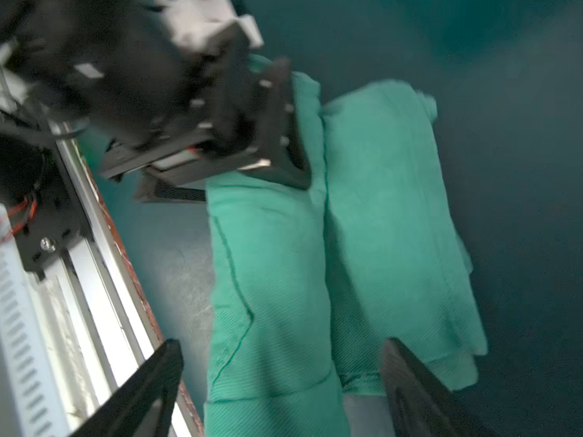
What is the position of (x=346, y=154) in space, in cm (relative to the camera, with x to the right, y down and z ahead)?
(4.0, -4.5, 20.1)

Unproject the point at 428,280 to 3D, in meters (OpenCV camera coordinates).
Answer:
(0.089, 0.038, 0.184)

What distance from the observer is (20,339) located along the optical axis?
0.752ft

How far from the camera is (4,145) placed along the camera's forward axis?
0.691ft

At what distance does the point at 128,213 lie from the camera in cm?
25.6

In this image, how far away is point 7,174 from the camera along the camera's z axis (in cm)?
21.9

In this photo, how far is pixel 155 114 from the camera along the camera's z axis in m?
0.111

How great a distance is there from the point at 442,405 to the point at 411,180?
143 millimetres

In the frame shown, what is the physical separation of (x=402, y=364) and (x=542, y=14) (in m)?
0.369

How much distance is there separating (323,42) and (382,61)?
67 mm

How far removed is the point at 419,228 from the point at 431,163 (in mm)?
45

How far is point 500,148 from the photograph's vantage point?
244 mm

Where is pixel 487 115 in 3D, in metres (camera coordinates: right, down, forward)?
(0.177, -0.088, 0.254)

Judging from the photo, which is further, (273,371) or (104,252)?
(104,252)

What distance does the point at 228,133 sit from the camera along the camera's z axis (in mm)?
119

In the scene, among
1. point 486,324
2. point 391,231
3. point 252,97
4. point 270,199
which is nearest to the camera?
point 252,97

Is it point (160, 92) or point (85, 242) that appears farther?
point (85, 242)

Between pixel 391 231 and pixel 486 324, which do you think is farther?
pixel 486 324

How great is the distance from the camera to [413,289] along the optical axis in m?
0.184

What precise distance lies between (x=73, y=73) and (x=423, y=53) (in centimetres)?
30.5

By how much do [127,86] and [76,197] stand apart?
0.223 metres

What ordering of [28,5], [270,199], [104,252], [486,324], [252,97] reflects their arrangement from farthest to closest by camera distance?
[104,252] → [486,324] → [270,199] → [252,97] → [28,5]

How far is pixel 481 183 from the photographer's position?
237 millimetres
